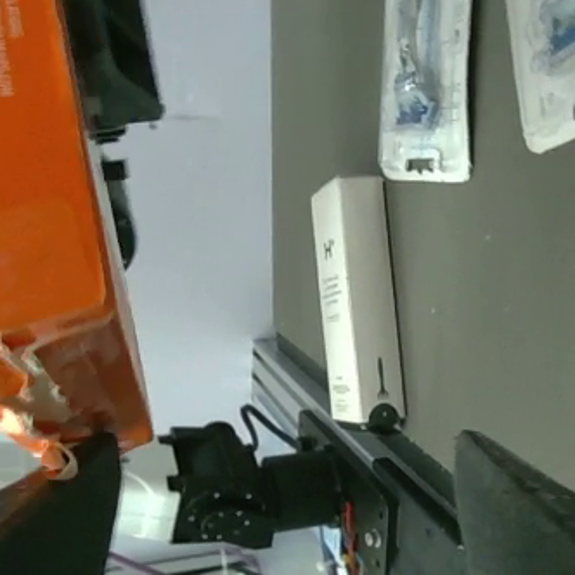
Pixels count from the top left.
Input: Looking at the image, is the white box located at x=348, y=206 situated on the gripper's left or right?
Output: right
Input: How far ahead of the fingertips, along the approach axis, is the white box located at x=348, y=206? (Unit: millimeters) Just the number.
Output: 282
